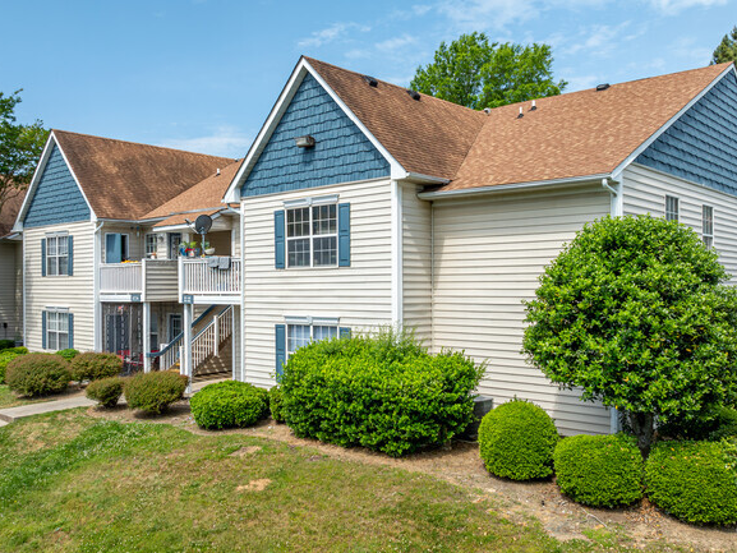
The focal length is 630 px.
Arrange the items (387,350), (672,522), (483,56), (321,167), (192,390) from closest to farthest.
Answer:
(672,522), (387,350), (321,167), (192,390), (483,56)

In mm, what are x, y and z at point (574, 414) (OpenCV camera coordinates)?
(4008, 2690, 12346)

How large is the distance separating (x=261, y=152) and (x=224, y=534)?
35.1ft

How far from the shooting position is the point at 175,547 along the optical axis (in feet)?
28.2

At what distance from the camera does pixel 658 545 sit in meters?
7.69

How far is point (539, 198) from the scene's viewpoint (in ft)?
42.5

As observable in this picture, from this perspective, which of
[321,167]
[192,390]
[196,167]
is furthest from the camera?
[196,167]

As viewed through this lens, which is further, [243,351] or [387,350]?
[243,351]

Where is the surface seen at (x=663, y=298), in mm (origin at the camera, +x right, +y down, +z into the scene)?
(4290, 316, 9234)

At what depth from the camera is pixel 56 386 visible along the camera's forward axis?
59.9 ft

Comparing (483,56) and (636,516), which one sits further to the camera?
(483,56)

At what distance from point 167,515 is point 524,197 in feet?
29.5

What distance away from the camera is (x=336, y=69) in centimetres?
1600

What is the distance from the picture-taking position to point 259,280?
55.6 feet

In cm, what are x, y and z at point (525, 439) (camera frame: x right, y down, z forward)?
(241, 251, 971)

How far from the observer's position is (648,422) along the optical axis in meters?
9.85

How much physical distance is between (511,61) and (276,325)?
80.1ft

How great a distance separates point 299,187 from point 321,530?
938 centimetres

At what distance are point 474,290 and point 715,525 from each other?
265 inches

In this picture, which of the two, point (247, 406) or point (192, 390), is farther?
point (192, 390)

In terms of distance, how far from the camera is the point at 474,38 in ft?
118

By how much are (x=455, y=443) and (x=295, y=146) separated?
844 cm

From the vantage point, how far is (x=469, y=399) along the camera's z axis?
11.6 metres
